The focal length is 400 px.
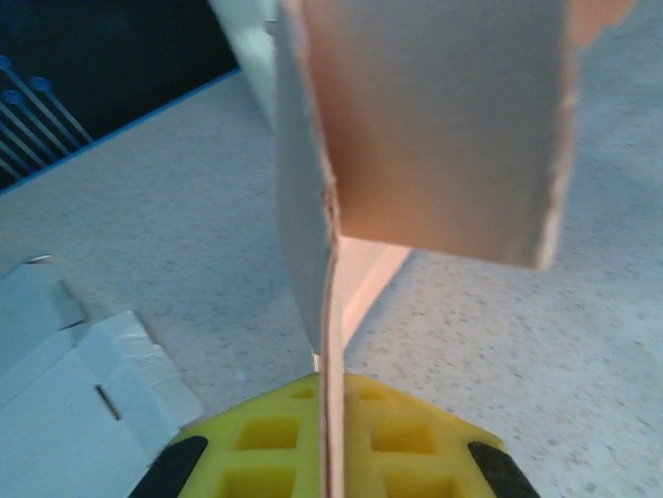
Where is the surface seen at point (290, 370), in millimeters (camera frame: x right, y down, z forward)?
(-32, 97, 320)

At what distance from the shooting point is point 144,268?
16.25 inches

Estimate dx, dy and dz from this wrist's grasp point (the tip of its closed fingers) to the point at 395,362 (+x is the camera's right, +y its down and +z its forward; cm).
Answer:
(4.7, 5.2, 21.3)

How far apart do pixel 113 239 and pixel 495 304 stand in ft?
1.305

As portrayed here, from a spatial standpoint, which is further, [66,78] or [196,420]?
[66,78]

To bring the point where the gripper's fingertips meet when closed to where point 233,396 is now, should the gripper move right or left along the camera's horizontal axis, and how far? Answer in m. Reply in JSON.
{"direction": "left", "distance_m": 0.079}

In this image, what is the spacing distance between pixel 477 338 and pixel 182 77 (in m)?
0.540

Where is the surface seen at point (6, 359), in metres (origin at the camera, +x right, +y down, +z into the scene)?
(-0.290, 0.099, 0.356)

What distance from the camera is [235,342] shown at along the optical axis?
0.344m

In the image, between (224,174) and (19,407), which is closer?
(19,407)

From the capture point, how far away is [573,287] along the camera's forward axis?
1.008 feet

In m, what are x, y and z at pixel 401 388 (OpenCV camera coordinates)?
(0.051, 0.102, 0.294)

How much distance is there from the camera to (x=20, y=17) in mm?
460

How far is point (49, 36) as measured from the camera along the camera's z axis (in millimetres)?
483

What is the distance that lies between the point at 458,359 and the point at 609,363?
10.0cm

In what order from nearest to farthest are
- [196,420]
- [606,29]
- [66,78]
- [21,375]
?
[196,420], [21,375], [606,29], [66,78]

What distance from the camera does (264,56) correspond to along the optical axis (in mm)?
387

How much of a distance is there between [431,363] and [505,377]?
0.168 ft

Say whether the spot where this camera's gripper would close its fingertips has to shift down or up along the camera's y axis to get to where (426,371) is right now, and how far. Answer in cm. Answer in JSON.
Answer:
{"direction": "down", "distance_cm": 5.7}

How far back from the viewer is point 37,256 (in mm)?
458

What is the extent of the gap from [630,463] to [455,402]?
0.342 feet

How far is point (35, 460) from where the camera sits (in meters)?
0.300

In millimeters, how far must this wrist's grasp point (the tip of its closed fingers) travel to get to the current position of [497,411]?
225

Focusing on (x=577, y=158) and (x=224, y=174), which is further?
(x=224, y=174)

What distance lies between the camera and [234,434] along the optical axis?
65mm

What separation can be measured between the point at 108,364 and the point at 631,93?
55.2 cm

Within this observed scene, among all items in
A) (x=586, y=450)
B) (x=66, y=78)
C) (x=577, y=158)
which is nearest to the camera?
(x=586, y=450)
